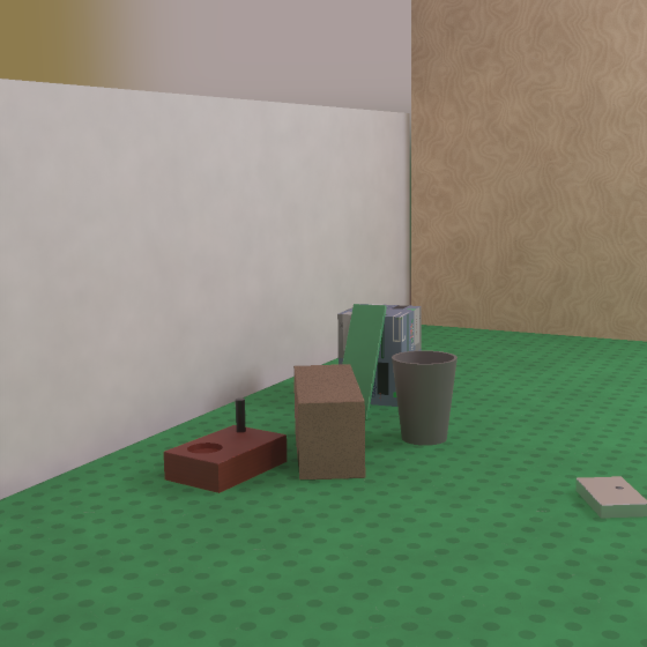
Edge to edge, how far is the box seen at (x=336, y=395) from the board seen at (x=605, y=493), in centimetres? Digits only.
19.0
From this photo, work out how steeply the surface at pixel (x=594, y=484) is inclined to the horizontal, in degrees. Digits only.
0
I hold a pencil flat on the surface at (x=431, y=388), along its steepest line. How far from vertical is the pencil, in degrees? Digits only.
7
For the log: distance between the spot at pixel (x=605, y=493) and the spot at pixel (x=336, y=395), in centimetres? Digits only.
25.5
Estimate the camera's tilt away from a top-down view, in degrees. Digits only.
80
